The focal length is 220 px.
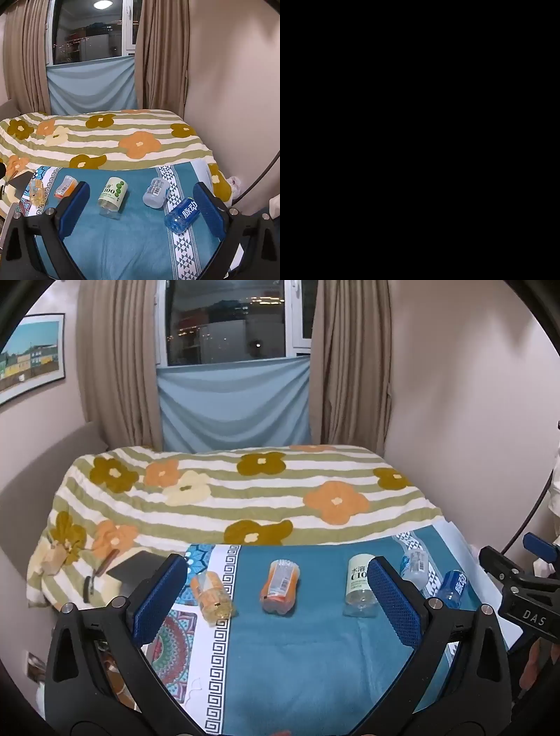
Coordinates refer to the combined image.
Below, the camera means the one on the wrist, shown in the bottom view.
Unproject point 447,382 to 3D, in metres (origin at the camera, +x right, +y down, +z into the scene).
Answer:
(0.844, -0.563, 0.717)

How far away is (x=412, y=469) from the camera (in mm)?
1136

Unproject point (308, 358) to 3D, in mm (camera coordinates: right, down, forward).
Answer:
(208, -961, 1287)

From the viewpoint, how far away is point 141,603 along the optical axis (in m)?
0.064

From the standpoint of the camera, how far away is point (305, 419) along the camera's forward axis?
1.525m

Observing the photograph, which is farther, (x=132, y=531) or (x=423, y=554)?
(x=132, y=531)

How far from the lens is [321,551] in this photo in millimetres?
473

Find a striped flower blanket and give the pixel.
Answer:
(245, 490)

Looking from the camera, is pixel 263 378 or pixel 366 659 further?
pixel 263 378

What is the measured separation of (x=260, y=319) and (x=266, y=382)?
1.653 ft

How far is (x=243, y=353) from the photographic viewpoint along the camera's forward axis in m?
1.264

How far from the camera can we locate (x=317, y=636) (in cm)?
29.9

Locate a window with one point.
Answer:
(228, 322)

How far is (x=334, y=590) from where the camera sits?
379mm

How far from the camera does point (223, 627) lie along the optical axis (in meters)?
0.313

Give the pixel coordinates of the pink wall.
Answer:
[455,385]

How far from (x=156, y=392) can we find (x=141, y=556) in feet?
3.743

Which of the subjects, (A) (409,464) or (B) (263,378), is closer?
(A) (409,464)

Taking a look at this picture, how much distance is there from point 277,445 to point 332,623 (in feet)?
4.654

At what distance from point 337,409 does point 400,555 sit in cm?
117.9
